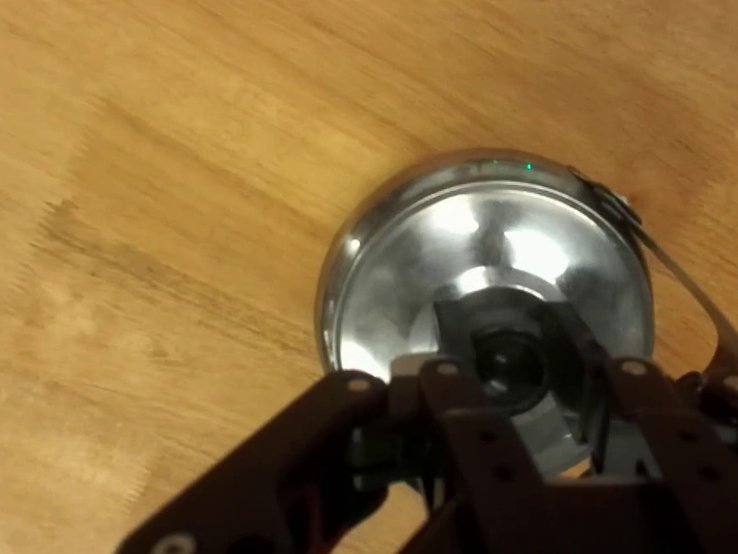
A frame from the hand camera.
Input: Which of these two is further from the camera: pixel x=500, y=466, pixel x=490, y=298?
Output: Pixel x=490, y=298
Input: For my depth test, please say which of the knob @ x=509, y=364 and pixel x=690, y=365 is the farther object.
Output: Pixel x=690, y=365
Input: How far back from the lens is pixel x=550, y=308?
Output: 6.4 inches
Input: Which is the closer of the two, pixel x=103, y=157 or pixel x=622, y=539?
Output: Pixel x=622, y=539
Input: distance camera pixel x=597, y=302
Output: 6.9 inches
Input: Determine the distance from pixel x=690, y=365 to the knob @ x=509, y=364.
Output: 6.0 inches
